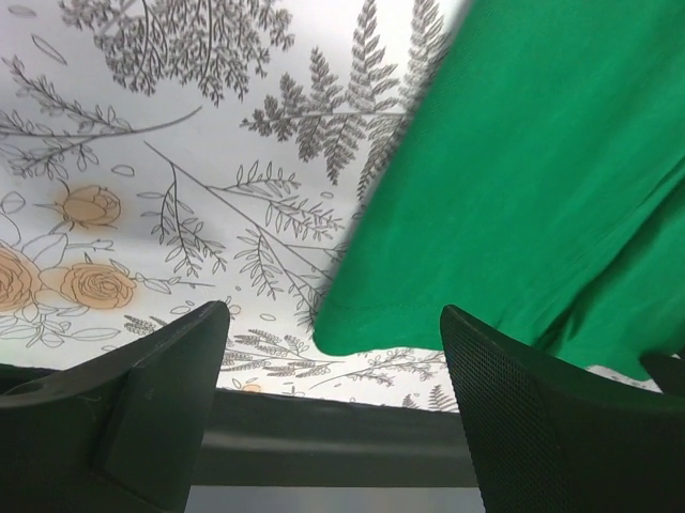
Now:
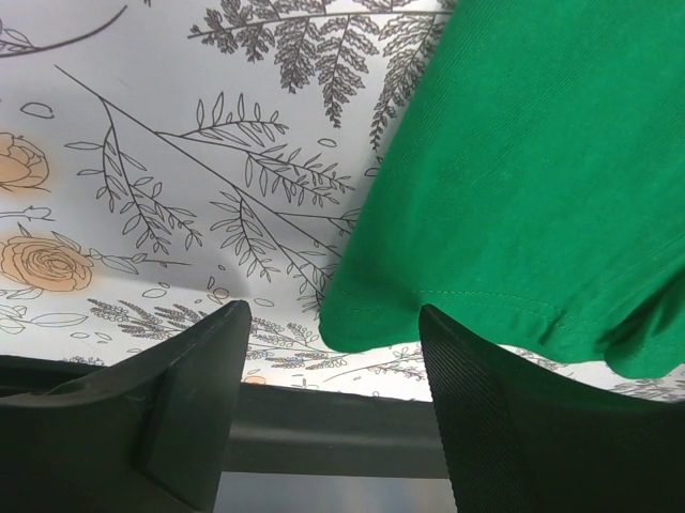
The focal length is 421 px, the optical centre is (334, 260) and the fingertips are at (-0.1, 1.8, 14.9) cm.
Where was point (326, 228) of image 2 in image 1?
[322, 257]
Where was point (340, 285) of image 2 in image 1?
[332, 300]
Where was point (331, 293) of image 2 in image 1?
[324, 307]
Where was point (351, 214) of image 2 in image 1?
[341, 246]
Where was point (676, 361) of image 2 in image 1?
[589, 361]
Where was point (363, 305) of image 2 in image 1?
[350, 315]
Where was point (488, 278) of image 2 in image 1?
[443, 295]
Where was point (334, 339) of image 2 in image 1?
[327, 345]
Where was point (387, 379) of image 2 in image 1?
[363, 386]
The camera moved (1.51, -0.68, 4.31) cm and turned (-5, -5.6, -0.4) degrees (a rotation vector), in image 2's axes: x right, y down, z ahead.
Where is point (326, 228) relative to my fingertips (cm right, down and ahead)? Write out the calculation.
Match in image 1: (322, 257)
Lens distortion: small
Without the rotation = (322, 257) rotated by (5, 5.6, 0.4) degrees = (363, 220)
Shift in x = 363 - 326 = 37 px
Pixels from centre = 363 - 334 = 29 px
Depth = (focal length * move right - pixels from centre * move ahead) / shift = (421 * 1.51 - 29 * 4.31) / 37 = (635.71 - 124.99) / 37 = 510.72 / 37 = 13.8 cm
Right of the camera = (x - centre x) * depth / focal length = (326 - 334) * 13.8 / 421 = -0.3 cm
Down from the camera = (y - centre y) * depth / focal length = (228 - 260) * 13.8 / 421 = -1.0 cm
From the fingertips = (right, down, depth) - fingertips = (-0.3, -1.0, 13.8) - (-0.1, 1.8, 14.9) = (-0.2, -2.8, -1.1) cm
Between the fingers? no
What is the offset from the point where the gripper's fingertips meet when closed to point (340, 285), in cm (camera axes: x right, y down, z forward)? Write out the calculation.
Match in image 1: (332, 300)
Lens distortion: small
Without the rotation = (332, 300) rotated by (5, 5.6, 0.4) degrees = (373, 263)
Shift in x = 373 - 340 = 33 px
Pixels from centre = 373 - 334 = 39 px
Depth = (focal length * move right - pixels from centre * move ahead) / shift = (421 * 1.51 - 39 * 4.31) / 33 = (635.71 - 168.09) / 33 = 467.62 / 33 = 14.2 cm
Right of the camera = (x - centre x) * depth / focal length = (340 - 334) * 14.2 / 421 = 0.2 cm
Down from the camera = (y - centre y) * depth / focal length = (285 - 260) * 14.2 / 421 = 0.8 cm
From the fingertips = (right, down, depth) - fingertips = (0.2, 0.8, 14.2) - (-0.1, 1.8, 14.9) = (0.3, -1.0, -0.7) cm
Between the fingers? maybe
